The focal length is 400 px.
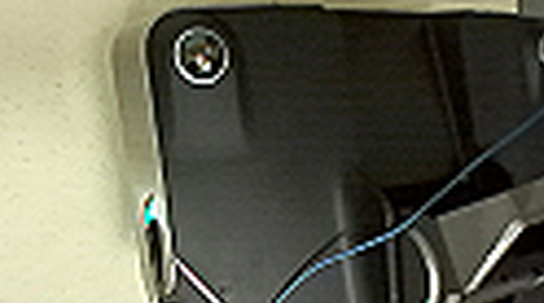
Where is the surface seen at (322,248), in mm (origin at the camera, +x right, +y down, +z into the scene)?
(55, 105, 428)

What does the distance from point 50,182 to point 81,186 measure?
1.68 inches

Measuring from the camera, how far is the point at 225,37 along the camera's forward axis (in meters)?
0.417

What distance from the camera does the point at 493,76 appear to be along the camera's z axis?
557 mm

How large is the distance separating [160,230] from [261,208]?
10.5cm

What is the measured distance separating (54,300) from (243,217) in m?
0.415

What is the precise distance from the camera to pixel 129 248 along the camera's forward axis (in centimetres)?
66.6

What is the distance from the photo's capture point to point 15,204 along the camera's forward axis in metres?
0.617

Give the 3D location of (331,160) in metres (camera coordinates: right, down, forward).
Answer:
(0.067, 0.010, 0.443)

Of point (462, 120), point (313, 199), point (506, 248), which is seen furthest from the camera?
point (462, 120)

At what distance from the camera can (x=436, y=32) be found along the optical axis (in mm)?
568

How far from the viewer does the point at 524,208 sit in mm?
343

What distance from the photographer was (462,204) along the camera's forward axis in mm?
478

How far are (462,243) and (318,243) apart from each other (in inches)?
5.72

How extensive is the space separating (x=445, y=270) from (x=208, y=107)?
28.5cm

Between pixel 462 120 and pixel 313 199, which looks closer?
pixel 313 199

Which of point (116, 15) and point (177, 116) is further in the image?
point (116, 15)

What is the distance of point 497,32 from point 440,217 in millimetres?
332

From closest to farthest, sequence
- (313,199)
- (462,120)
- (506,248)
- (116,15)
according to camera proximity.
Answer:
(506,248), (313,199), (462,120), (116,15)

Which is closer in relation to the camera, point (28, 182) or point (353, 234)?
point (353, 234)

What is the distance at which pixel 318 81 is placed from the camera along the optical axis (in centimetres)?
45.1

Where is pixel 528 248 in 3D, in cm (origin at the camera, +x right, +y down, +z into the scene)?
(24.6, 9.2, 36.5)

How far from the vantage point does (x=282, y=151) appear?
43.0 cm
